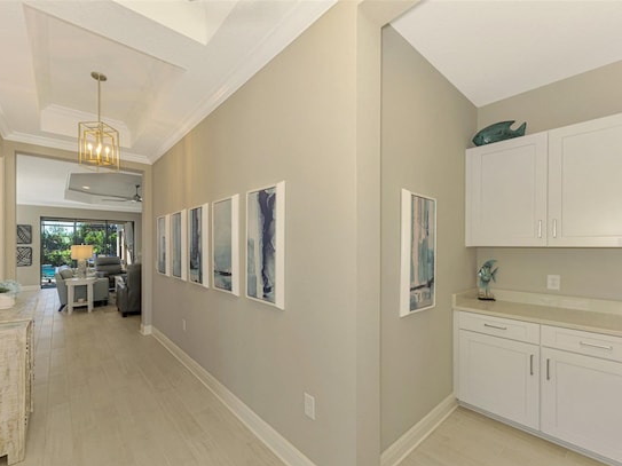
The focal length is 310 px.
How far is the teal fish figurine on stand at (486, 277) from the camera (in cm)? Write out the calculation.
Endpoints: (489, 259), (484, 300)
True span ≈ 37.2 cm
Span in pixels = sqrt((489 - 484)^2 + (300 - 259)^2) = 41 px
Depth = focal length * true span / span in pixels = 310 * 37.2 / 41 = 281.3 cm
